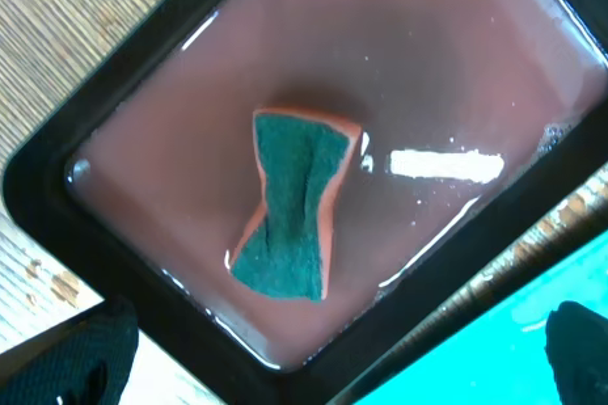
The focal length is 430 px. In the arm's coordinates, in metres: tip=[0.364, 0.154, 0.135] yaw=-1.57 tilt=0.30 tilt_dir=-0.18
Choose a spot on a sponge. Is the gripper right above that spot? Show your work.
Sponge: pixel (292, 201)
Where the gripper would land: (329, 201)
Error right in the image: about -0.017 m
Error up in the image: about 0.001 m
Image right, in the arm's axes = (cos(yaw), sin(yaw)) = (cos(-1.57), sin(-1.57)) = (0.001, -1.000)
Image up, in the arm's axes = (-sin(yaw), cos(yaw)) = (1.000, 0.001)
Move = error right * image right + error up * image up = -0.017 * (0.001, -1.000) + 0.001 * (1.000, 0.001) = (0.001, 0.017) m
Goal = tip + move = (0.364, 0.154) + (0.001, 0.017) = (0.365, 0.171) m
Length of the move = sqrt(0.001^2 + 0.017^2) = 0.017 m
Lined up (within 0.02 m)? 0.017 < 0.02, so yes
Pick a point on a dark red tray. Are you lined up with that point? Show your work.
Dark red tray: pixel (121, 130)
Where the gripper would land: (329, 201)
Error right in the image: about -0.108 m
Error up in the image: about 0.032 m
Image right, in the arm's axes = (cos(yaw), sin(yaw)) = (cos(-1.57), sin(-1.57)) = (0.001, -1.000)
Image up, in the arm's axes = (-sin(yaw), cos(yaw)) = (1.000, 0.001)
Move = error right * image right + error up * image up = -0.108 * (0.001, -1.000) + 0.032 * (1.000, 0.001) = (0.032, 0.108) m
Goal = tip + move = (0.364, 0.154) + (0.032, 0.108) = (0.396, 0.262) m
Length of the move = sqrt(0.032^2 + 0.108^2) = 0.113 m
Lined up (within 0.02 m)? 0.113 >= 0.02, so no
